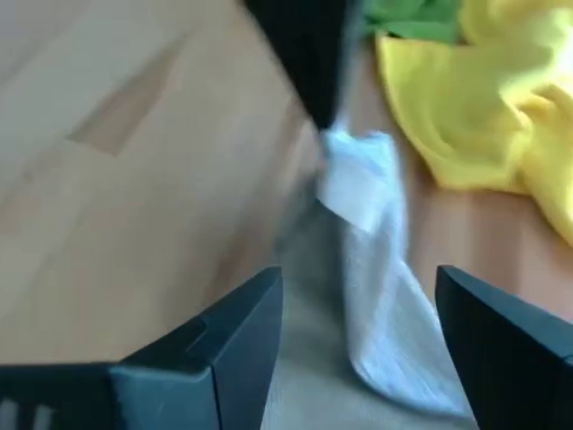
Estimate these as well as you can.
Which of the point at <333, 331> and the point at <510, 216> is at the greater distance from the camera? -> the point at <510, 216>
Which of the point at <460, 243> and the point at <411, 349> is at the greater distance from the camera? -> the point at <460, 243>
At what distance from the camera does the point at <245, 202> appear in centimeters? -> ~24.6 cm
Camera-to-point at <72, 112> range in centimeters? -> ~25.5 cm
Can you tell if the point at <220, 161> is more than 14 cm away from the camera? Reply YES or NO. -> YES
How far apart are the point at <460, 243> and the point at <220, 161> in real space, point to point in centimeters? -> ~17.1 cm
